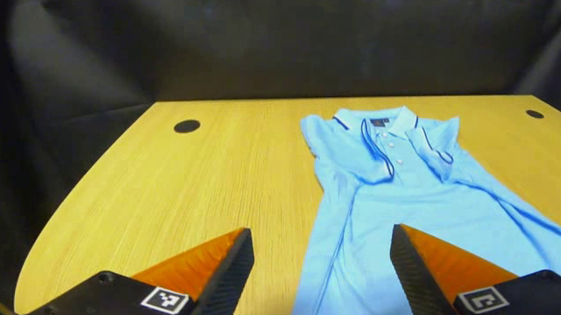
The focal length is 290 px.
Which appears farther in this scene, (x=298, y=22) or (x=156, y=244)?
(x=298, y=22)

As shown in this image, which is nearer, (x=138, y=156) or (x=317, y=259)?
(x=317, y=259)

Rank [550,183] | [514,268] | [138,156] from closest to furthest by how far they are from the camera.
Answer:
[514,268] → [550,183] → [138,156]

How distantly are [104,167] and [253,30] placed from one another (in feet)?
1.338

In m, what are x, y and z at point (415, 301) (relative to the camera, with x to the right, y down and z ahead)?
(0.054, 0.075, 0.098)

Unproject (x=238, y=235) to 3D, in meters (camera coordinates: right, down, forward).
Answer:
(-0.023, 0.048, 0.145)

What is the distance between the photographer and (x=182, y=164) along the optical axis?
42.3 cm

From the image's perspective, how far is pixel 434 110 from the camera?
53.2 centimetres

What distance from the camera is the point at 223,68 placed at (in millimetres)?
562

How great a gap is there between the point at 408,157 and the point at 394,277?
222 millimetres

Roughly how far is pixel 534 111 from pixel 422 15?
1.354 feet

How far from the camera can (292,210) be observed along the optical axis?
0.334 meters

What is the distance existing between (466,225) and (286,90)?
1.540 feet

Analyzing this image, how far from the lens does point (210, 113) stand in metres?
0.570

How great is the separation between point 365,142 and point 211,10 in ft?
1.348

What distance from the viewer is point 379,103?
580 millimetres

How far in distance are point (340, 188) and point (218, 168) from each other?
0.182 metres

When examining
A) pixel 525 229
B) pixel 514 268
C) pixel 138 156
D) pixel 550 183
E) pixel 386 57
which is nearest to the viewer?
pixel 514 268

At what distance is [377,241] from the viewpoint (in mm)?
276

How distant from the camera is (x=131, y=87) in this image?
0.579 metres

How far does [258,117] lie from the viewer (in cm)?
54.9

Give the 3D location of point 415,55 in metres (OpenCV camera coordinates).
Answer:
(0.300, -0.256, 0.537)

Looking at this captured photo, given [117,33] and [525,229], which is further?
[117,33]
